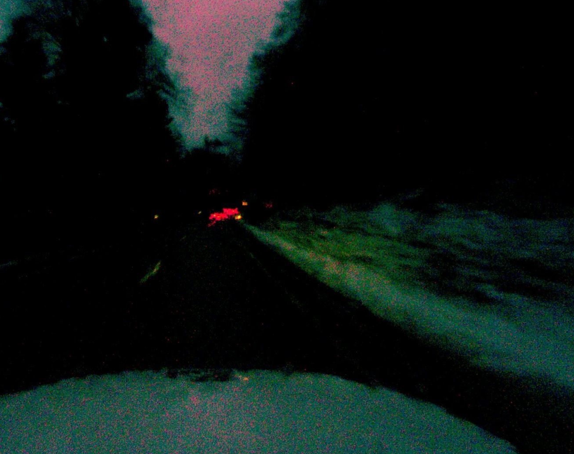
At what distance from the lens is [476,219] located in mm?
8799

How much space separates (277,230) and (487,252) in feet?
48.1

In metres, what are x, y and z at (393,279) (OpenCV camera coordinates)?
(1.97, 0.96, 8.87)

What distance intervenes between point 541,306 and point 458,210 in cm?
388

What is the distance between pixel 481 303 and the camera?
6578 millimetres

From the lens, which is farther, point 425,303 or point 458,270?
point 458,270

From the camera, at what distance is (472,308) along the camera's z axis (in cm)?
638

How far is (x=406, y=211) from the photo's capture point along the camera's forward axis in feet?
37.7

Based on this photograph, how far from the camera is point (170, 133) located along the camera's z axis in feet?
145

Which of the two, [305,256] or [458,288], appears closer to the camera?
[458,288]

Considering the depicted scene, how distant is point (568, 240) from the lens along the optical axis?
22.1 ft

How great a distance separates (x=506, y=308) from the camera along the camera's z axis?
6.10 metres

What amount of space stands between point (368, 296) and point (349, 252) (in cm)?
443

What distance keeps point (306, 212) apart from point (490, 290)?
12.9 metres

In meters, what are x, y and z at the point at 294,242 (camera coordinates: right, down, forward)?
(0.26, 0.56, 17.09)

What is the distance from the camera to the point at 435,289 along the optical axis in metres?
7.74

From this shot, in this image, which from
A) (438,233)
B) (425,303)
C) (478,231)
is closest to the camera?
(425,303)

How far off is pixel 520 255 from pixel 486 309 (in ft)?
4.27

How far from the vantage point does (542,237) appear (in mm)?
7106

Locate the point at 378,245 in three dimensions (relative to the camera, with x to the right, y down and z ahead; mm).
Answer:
(2116, 416, 10913)

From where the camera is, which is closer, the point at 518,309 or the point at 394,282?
the point at 518,309

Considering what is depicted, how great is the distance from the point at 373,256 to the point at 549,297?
15.5 feet

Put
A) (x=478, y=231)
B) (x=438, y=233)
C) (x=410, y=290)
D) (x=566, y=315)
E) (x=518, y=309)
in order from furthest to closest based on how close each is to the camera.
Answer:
(x=438, y=233)
(x=478, y=231)
(x=410, y=290)
(x=518, y=309)
(x=566, y=315)
